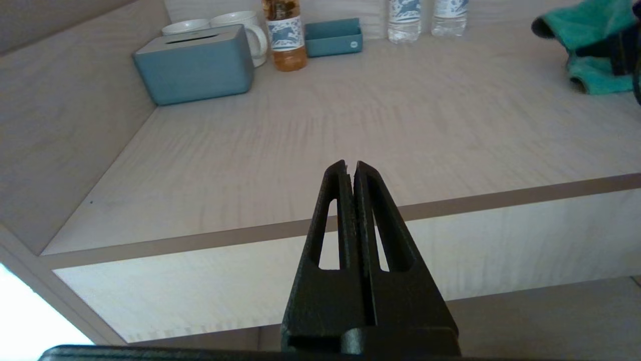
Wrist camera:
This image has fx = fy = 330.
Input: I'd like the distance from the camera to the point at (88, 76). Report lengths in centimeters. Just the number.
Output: 38.9
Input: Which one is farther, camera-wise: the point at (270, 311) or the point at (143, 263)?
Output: point at (270, 311)
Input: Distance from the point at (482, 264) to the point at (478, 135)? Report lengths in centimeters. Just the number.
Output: 14.0
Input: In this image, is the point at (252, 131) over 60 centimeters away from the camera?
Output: nope
